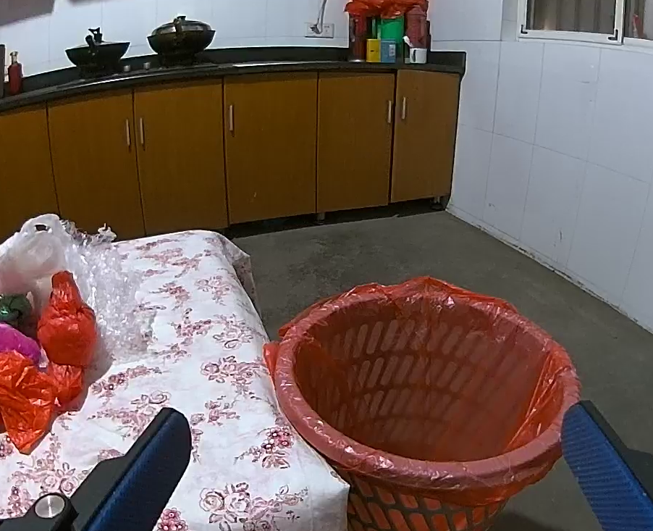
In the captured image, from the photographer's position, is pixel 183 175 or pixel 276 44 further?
pixel 276 44

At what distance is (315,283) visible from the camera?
163.5 cm

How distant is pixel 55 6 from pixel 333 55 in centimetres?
159.1

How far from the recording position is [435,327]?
0.513 m

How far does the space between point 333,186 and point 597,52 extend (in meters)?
1.305

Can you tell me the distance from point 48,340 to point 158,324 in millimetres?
130

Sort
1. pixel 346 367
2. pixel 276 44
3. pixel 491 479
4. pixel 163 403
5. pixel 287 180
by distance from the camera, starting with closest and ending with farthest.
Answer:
pixel 491 479, pixel 163 403, pixel 346 367, pixel 287 180, pixel 276 44

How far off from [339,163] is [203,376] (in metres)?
1.761

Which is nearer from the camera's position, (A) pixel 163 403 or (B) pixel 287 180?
(A) pixel 163 403

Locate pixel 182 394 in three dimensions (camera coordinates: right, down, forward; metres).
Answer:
(-0.126, 0.109, 0.360)

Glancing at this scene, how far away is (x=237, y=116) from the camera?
1.796 m

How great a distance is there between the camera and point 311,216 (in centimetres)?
217.4

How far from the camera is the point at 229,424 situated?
329 millimetres

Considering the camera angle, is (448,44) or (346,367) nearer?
(346,367)

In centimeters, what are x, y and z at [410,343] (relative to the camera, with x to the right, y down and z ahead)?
(9.9, 9.4, 52.2)

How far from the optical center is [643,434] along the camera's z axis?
0.852m

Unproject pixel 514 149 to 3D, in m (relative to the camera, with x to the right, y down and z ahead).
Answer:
(0.821, -0.523, 1.810)

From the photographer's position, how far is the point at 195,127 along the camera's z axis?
1.746 meters

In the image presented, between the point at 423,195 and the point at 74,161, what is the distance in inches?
66.63

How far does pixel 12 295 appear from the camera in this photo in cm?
39.2

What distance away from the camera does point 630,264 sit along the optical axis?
1.322 m

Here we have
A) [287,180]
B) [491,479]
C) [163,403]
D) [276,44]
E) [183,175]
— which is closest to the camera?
[491,479]

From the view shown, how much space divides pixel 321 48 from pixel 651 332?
213.9 centimetres
